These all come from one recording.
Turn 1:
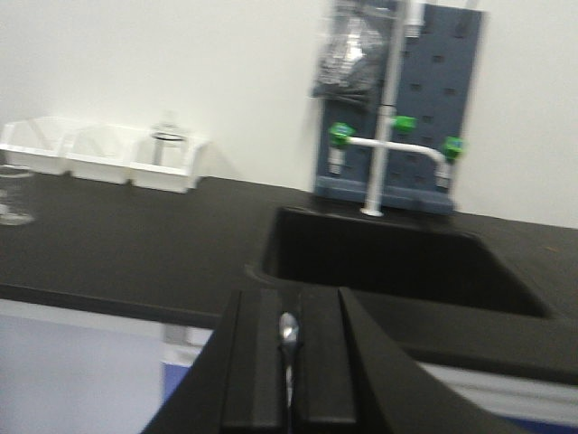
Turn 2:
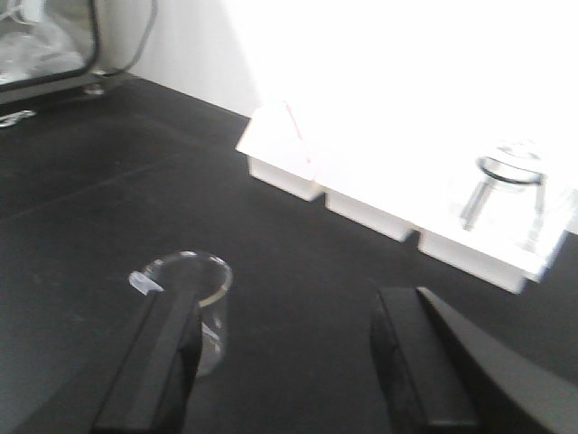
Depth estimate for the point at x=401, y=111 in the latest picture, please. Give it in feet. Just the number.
2.6

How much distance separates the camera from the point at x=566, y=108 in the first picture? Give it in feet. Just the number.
4.1

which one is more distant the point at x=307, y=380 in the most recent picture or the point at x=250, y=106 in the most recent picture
point at x=250, y=106 in the most recent picture

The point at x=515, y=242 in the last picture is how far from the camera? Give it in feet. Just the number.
1.9

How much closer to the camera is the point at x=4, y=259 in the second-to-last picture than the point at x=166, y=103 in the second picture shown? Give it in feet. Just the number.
1.1

